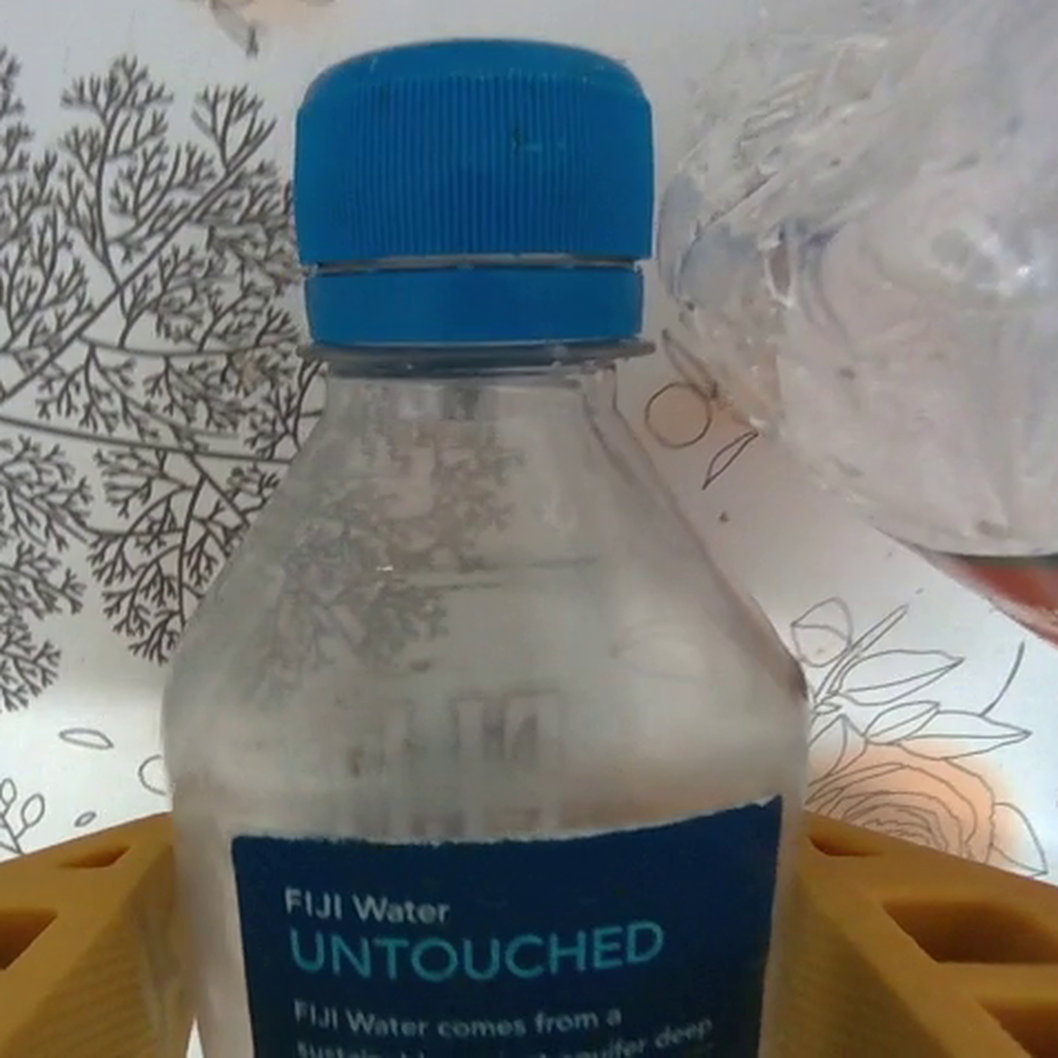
Query: Does a 6 cm opening suffice to grasp the blue cap at pixel x=444, y=154 across its width? Yes or no?
Result: yes
Query: Estimate the distance that separates the bottle at pixel x=489, y=730 and the blue cap at pixel x=444, y=154.
Result: The estimated distance from the blue cap at pixel x=444, y=154 to the bottle at pixel x=489, y=730 is 4.3 cm.
